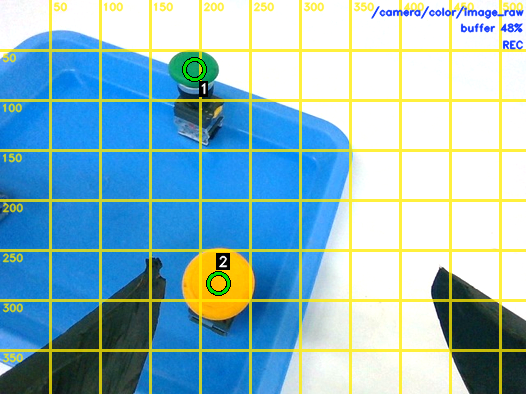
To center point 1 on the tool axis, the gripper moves 2.6 inches left and 1.4 inches up.
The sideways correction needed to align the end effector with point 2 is 1.4 inches left.
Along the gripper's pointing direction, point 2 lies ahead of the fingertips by 2.1 inches.
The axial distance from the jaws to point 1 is 7.4 inches.
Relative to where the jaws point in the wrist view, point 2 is 2.1 inches down.
